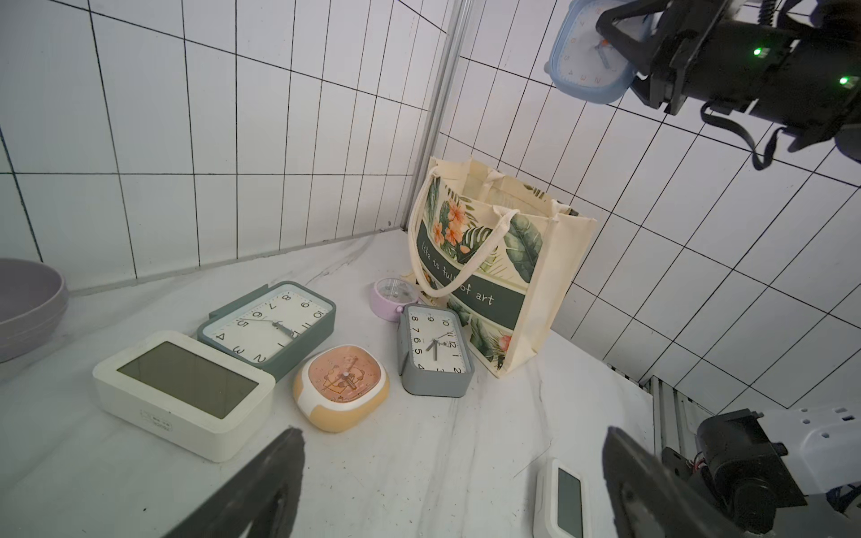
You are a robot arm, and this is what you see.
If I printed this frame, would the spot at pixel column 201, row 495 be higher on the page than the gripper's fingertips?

no

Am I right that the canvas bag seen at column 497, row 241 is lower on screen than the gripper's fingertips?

no

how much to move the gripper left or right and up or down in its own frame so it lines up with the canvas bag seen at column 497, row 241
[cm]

7.4 to the right / 7.1 down

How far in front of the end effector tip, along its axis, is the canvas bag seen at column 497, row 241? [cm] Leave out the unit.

33.4

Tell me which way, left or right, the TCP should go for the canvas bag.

right

